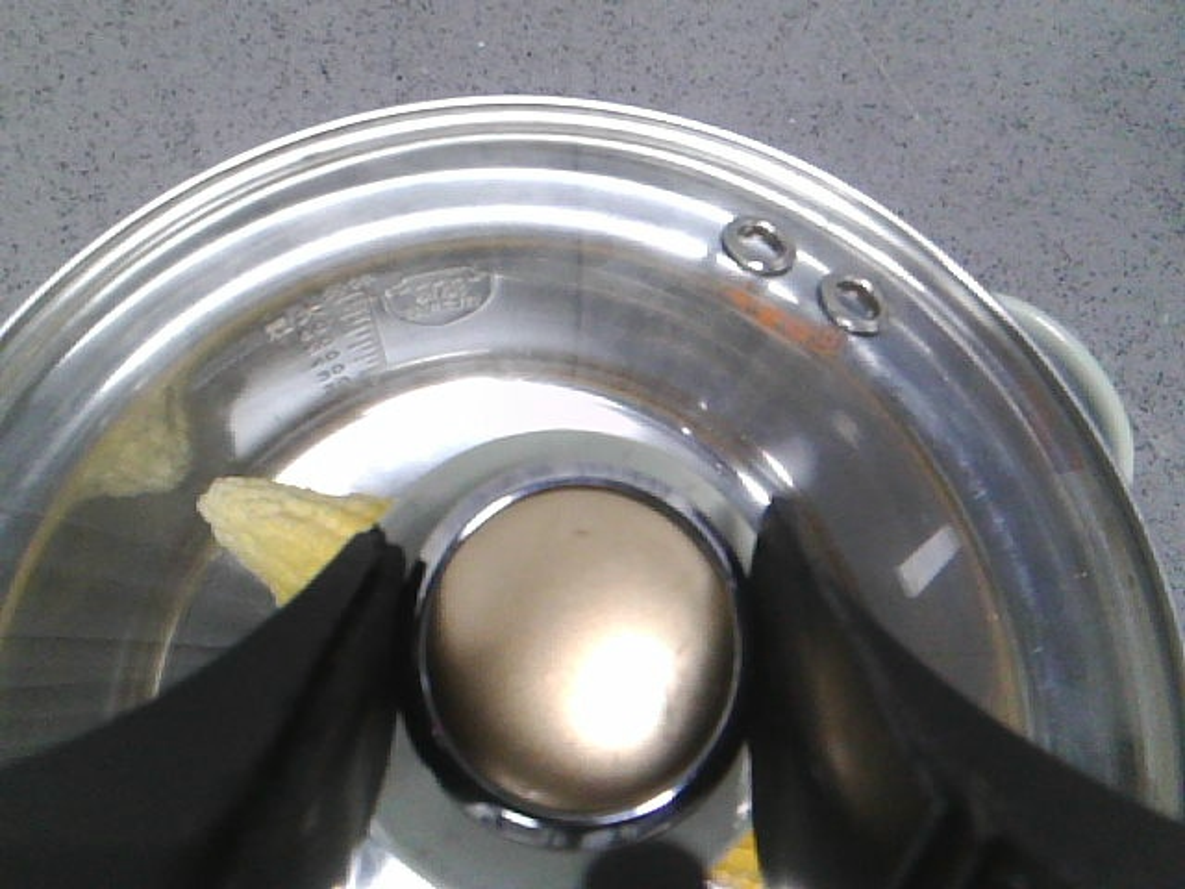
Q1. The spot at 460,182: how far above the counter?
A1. 13.7 cm.

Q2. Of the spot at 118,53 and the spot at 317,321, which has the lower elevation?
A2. The spot at 118,53.

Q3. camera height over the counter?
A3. 31.0 cm.

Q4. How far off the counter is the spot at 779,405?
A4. 10.5 cm.

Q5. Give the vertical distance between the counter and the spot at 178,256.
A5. 13.8 cm.

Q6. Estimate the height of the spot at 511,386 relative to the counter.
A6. 6.9 cm.

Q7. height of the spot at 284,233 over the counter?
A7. 13.5 cm.

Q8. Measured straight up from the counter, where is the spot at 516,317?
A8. 9.5 cm.

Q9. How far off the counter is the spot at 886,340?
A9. 13.3 cm.

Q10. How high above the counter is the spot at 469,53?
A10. 0.0 cm.

